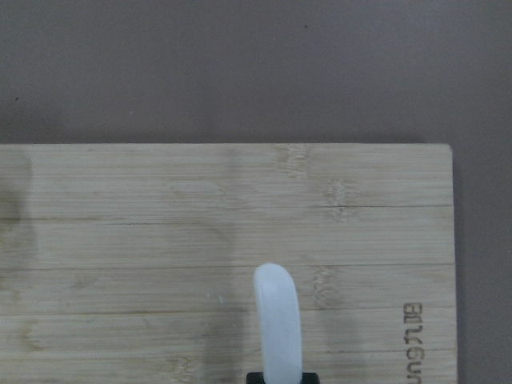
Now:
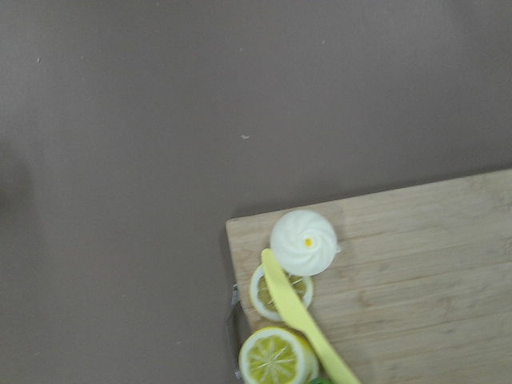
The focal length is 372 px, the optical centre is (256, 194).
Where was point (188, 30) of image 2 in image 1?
out of view
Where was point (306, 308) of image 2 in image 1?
out of view
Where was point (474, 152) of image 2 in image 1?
[312, 108]
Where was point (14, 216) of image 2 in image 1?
out of view
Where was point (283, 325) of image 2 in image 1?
out of view
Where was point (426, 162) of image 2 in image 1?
[224, 109]
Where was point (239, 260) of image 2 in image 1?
out of view
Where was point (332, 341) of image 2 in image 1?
out of view
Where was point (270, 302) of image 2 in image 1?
out of view
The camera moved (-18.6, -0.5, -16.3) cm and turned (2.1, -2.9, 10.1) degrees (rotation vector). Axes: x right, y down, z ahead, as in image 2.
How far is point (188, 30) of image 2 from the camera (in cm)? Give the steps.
In image 1: out of view, so can't triangulate
Depth ≈ 39.0 cm
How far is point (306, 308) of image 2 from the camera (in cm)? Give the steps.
In image 1: out of view, so can't triangulate
Depth ≈ 33.8 cm
